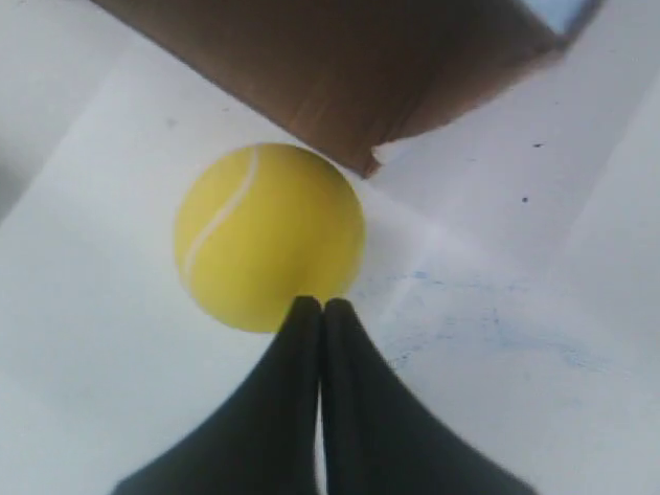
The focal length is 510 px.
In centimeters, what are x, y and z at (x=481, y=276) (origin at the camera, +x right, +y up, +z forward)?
(5.7, -1.1, 19.7)

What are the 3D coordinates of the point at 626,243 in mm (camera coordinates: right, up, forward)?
(116, 2, 205)

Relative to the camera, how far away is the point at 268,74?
0.193m

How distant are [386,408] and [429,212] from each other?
127mm

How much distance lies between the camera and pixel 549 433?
19.4 cm

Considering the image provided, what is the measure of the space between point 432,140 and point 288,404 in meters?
0.144

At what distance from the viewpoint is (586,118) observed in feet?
0.684

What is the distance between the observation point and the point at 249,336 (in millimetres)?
185

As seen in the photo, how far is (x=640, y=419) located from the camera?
199 mm

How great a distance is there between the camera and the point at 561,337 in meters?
0.198

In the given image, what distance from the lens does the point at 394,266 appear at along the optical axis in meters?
0.193

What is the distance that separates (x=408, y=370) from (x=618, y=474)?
87 mm

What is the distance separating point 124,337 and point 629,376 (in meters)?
0.186

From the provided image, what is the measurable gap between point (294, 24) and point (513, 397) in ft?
0.531

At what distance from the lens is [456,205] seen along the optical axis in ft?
0.651

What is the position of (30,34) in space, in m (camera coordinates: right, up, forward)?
(-0.109, 0.078, 0.185)

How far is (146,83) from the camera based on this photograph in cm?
18.9

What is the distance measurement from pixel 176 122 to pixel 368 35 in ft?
0.267
